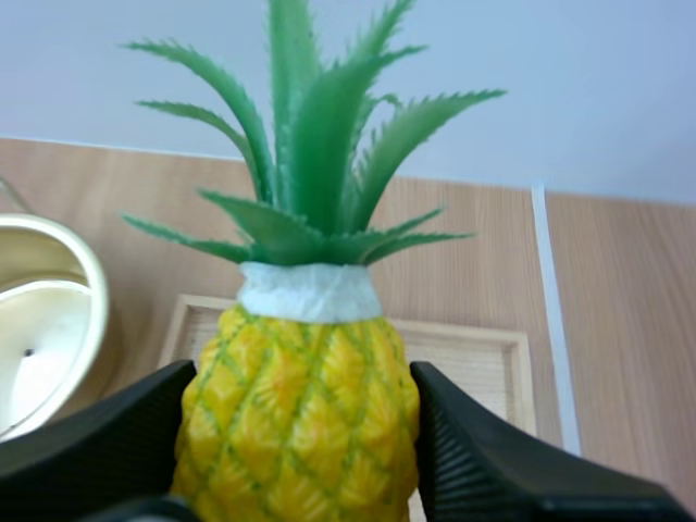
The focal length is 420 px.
Operator: Looking at this photo, what's the depth of the tray near x=469, y=359, in inches? Format: JSON
Robot: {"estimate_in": 12.3}
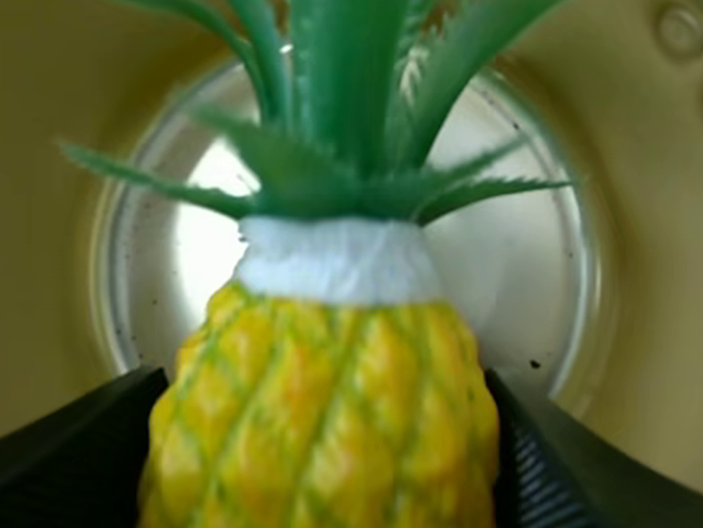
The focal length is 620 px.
Operator: Looking at this photo, what's the depth of the pineapple near x=321, y=397, in inches? Format: JSON
Robot: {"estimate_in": 3.3}
